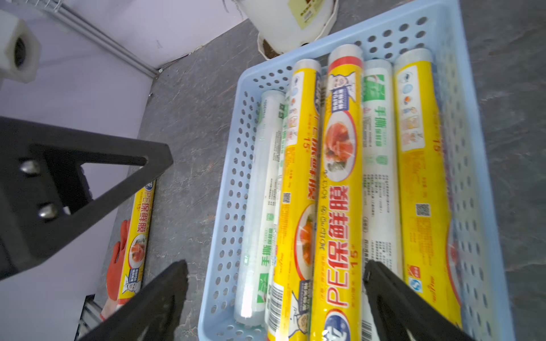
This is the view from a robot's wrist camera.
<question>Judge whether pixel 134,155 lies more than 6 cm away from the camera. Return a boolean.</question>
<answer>True</answer>
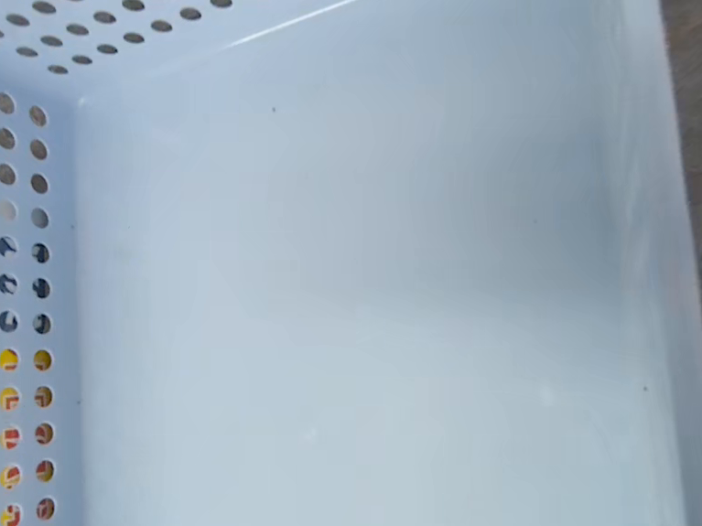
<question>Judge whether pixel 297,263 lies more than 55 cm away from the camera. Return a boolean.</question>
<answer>False</answer>
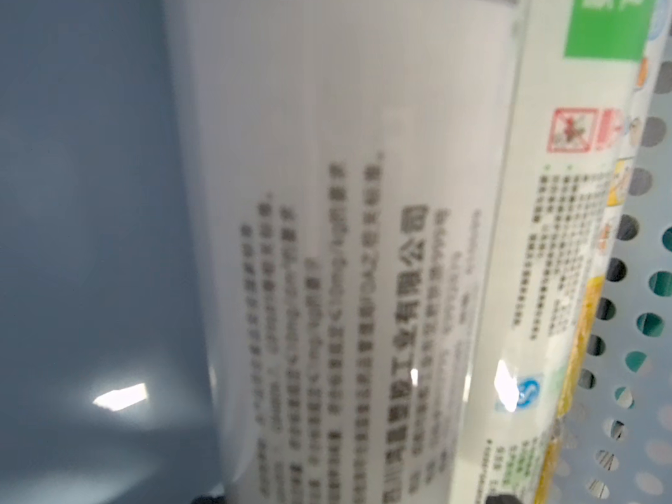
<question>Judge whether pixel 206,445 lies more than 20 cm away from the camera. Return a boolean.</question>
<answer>False</answer>
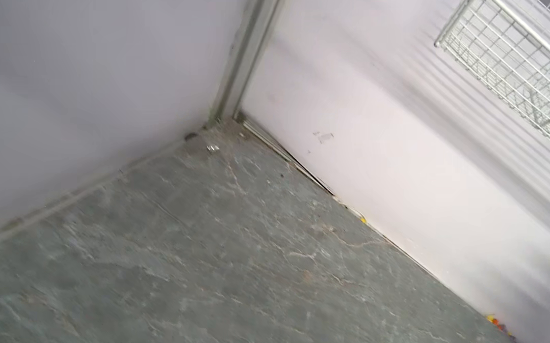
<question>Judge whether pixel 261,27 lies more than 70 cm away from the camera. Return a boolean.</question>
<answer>False</answer>
